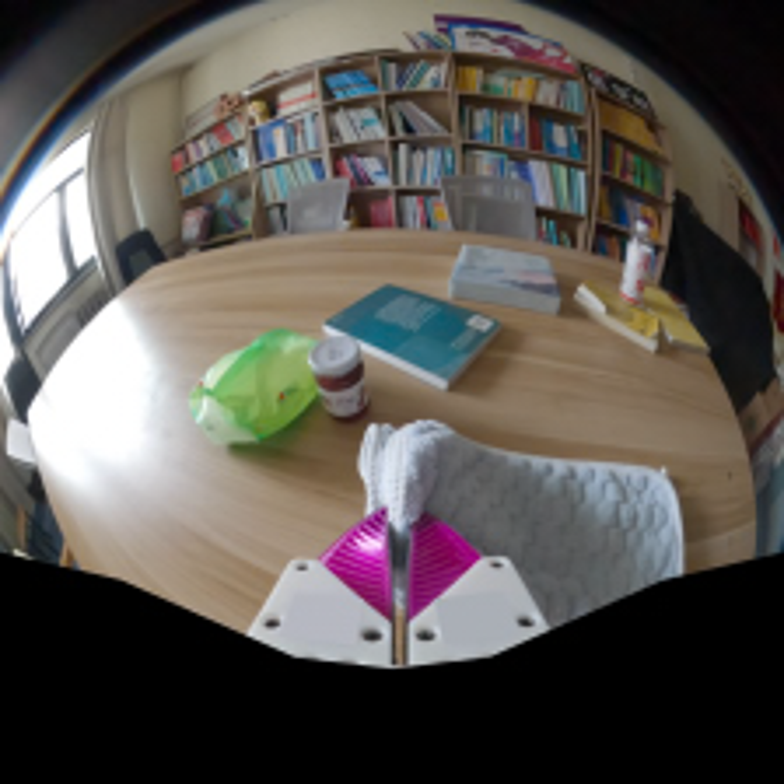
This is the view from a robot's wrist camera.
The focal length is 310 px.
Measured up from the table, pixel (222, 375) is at 0.09 m.
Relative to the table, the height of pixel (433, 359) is 0.02 m.
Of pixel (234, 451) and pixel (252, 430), pixel (252, 430) is higher.
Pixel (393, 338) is 0.02 m above the table.
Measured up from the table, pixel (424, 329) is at 0.02 m.
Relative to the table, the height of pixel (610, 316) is 0.02 m.
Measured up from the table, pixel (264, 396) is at 0.05 m.
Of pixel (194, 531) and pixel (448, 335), pixel (448, 335) is higher.
